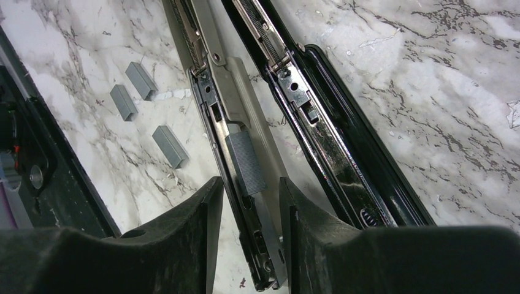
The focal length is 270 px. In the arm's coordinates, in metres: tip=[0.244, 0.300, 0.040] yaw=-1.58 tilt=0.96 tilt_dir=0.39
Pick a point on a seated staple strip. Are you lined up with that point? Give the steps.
Seated staple strip: at (244, 162)
Where the gripper would land if it went straight down: (252, 182)
Offset right in the picture ≈ -0.002 m
Offset up in the picture ≈ 0.011 m
Picture right, in the arm's axes = (cos(yaw), sin(yaw)) = (cos(-1.58), sin(-1.58)) = (-0.009, -1.000)
Picture up, in the arm's axes = (-sin(yaw), cos(yaw)) = (1.000, -0.009)
Move = offset right × picture right + offset up × picture up = -0.002 × (-0.009, -1.000) + 0.011 × (1.000, -0.009) = (0.011, 0.002) m
New position = tip + move = (0.244, 0.300) + (0.011, 0.002) = (0.255, 0.302) m
Length of the move = √(0.011² + 0.002²) = 0.011 m
Lined up (within 0.02 m)? 0.011 < 0.02, so yes
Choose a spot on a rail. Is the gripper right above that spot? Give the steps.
Rail: at (211, 116)
Where the gripper would land if it went straight down: (252, 182)
Offset right in the picture ≈ -0.029 m
Offset up in the picture ≈ 0.039 m
Picture right, in the arm's axes = (cos(yaw), sin(yaw)) = (cos(-1.58), sin(-1.58)) = (-0.009, -1.000)
Picture up, in the arm's axes = (-sin(yaw), cos(yaw)) = (1.000, -0.009)
Move = offset right × picture right + offset up × picture up = -0.029 × (-0.009, -1.000) + 0.039 × (1.000, -0.009) = (0.039, 0.029) m
New position = tip + move = (0.244, 0.300) + (0.039, 0.029) = (0.283, 0.329) m
Length of the move = √(0.039² + 0.029²) = 0.049 m
Lined up (within 0.02 m)? 0.049 ≥ 0.02, so no
